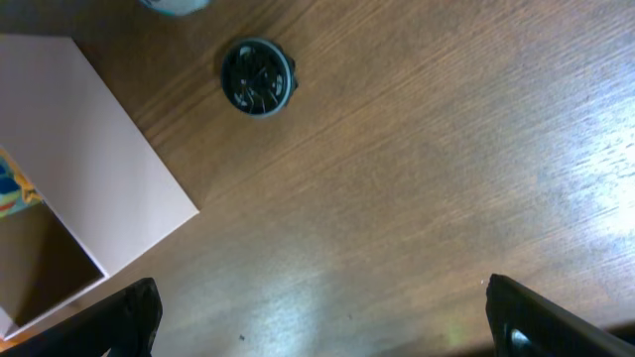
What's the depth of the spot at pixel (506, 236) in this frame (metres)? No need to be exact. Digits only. 0.24
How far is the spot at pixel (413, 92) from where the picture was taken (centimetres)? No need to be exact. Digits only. 22
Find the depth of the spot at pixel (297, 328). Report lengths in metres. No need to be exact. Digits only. 0.33
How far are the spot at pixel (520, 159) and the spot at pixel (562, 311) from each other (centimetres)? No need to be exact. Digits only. 18
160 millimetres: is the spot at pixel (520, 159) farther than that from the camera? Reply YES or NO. YES
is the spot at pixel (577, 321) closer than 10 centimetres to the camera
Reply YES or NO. YES
